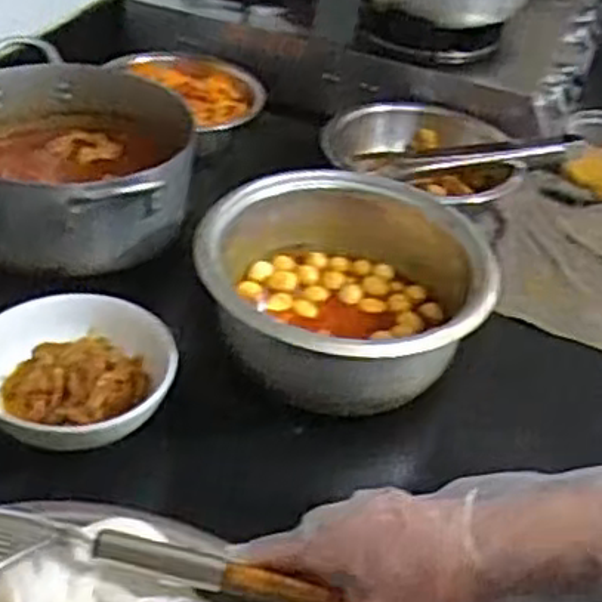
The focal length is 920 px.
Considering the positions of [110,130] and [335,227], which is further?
[110,130]

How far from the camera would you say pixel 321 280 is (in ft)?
3.123

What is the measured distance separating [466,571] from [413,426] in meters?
0.402

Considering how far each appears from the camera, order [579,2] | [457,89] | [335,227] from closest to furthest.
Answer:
[335,227] → [457,89] → [579,2]

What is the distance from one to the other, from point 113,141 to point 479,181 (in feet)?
1.452

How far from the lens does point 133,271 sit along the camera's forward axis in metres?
0.959

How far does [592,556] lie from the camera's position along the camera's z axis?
1.477ft

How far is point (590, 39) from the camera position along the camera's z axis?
4.677 feet

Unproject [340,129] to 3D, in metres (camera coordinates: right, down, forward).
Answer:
(0.052, -0.223, 1.195)

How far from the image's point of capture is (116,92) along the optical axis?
1.093 m

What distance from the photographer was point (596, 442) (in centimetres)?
89.9

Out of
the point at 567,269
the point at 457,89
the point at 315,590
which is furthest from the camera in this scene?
the point at 457,89

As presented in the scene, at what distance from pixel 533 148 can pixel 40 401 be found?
65.2 centimetres

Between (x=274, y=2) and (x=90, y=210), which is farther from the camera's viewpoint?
(x=274, y=2)

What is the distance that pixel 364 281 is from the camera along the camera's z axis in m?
0.956

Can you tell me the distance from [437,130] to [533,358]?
1.351 feet

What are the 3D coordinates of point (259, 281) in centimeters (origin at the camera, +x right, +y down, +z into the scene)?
(-4.2, -2.0, 94.0)

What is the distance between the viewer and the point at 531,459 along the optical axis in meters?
0.898

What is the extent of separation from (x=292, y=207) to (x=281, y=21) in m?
0.481

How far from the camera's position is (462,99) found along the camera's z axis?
1188 mm

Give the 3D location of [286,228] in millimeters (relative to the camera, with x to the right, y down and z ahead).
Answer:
(-15, -75, 949)

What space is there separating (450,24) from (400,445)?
2.019ft

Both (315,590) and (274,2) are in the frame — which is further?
(274,2)
